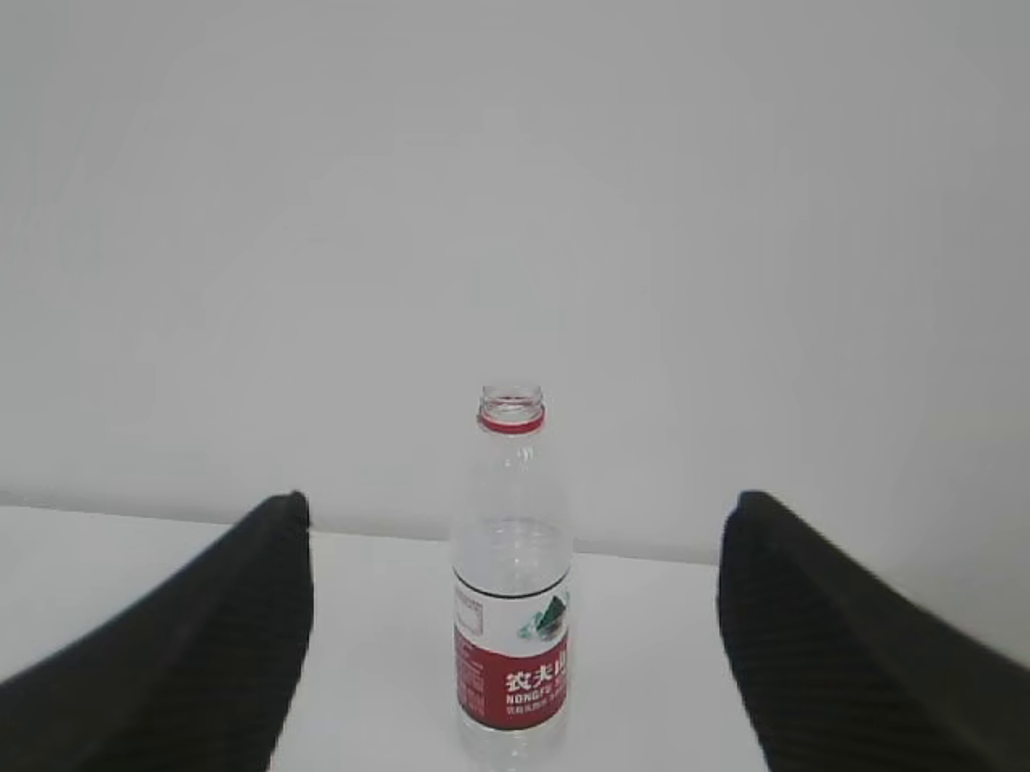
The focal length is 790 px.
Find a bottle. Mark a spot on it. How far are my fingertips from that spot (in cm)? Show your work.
Where the fingertips would meet: pixel (511, 521), depth ~ 12.1 cm
Bottle: pixel (512, 529), depth ~ 37.8 cm
Ahead = object depth - fingertip depth = 37.8 - 12.1 = 25.7 cm
Right of the fingertips ~ -0.2 cm
Down from the fingertips ~ 5.8 cm
Distance = sqrt(ahead**2 + right**2 + down**2) = sqrt(25.7**2 + (-0.2)**2 + 5.8**2) = 26.3 cm
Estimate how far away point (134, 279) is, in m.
0.58
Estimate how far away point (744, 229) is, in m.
0.50
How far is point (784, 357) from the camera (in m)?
0.54
